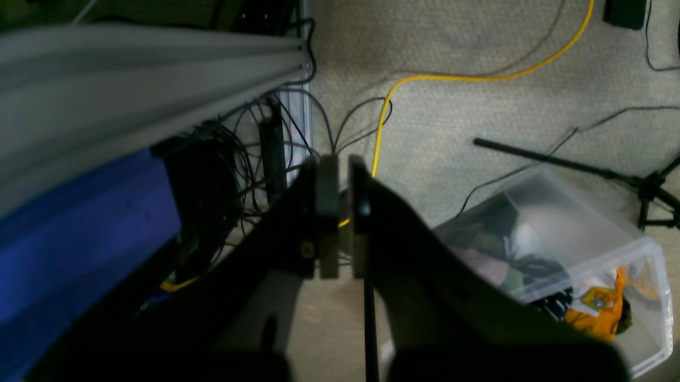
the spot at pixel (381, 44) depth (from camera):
22.1 inches
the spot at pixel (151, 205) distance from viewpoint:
5.5 inches
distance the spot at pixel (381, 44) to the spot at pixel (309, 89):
6.6 inches
